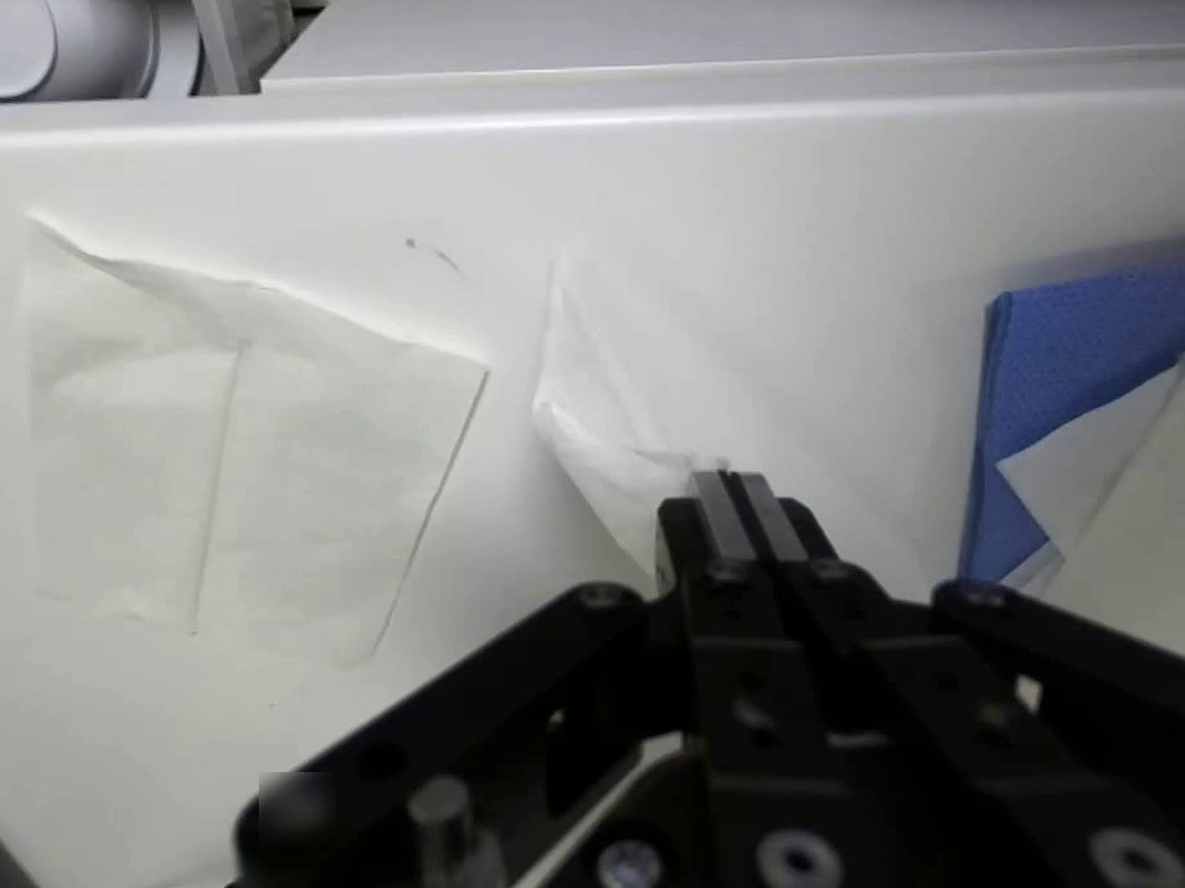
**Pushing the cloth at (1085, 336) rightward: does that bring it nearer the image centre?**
no

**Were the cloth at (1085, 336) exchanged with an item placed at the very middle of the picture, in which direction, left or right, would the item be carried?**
right

